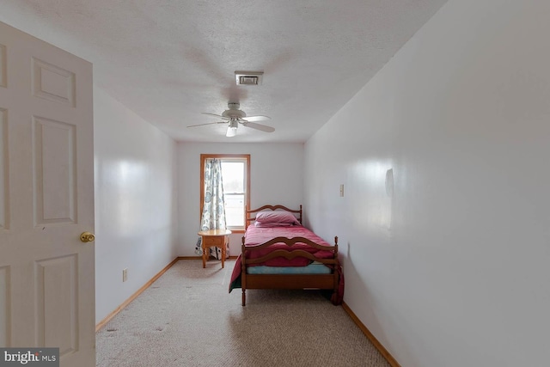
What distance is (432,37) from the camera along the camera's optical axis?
4.66ft

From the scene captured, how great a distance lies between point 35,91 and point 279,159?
154 inches

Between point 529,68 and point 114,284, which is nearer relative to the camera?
point 529,68

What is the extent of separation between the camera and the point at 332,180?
3.23m

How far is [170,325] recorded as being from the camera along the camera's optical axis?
241 centimetres

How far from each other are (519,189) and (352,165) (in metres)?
1.65

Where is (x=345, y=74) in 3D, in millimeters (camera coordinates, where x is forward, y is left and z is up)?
(2086, -573, 893)

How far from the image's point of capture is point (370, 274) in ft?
7.09

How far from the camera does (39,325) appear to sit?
4.57 feet

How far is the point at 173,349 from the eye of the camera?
2.04m

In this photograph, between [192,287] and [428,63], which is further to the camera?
[192,287]

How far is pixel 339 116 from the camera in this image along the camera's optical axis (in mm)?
3004

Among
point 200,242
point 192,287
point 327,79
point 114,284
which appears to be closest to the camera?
point 327,79

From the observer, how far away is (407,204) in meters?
1.64

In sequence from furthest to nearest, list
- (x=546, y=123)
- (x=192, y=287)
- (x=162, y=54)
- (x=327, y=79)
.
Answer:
(x=192, y=287)
(x=327, y=79)
(x=162, y=54)
(x=546, y=123)

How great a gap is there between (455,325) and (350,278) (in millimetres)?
1459

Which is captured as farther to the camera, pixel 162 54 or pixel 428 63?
pixel 162 54

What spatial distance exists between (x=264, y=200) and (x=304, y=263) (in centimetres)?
231

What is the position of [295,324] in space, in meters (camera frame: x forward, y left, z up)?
(2.42, -0.19, -1.34)

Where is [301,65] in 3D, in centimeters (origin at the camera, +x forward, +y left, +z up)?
(193, -20, 89)

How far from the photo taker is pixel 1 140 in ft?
4.13

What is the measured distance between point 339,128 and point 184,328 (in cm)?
264

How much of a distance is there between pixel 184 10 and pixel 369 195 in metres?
1.85
